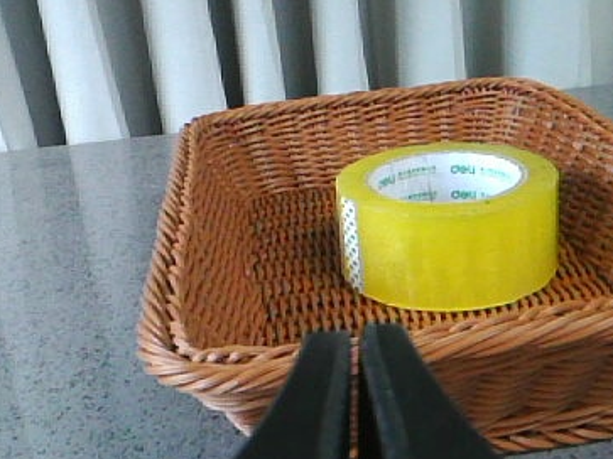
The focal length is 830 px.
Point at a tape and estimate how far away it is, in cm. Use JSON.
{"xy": [444, 221], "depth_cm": 36.5}
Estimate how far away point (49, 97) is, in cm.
75.2
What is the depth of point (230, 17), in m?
0.739
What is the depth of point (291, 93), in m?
0.754
